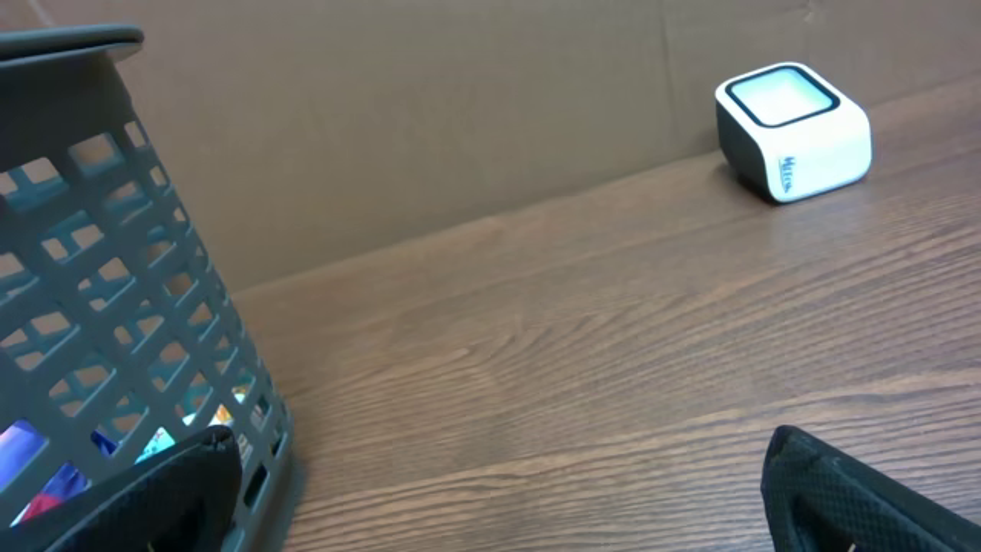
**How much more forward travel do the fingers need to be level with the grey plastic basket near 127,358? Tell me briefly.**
Looks like 10.0 cm.

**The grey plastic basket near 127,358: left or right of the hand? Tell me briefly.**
Left, that's it.

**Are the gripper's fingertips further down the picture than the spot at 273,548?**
No.

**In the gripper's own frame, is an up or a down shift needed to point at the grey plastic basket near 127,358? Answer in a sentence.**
The gripper should go down.

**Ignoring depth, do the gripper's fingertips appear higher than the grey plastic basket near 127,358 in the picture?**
No.

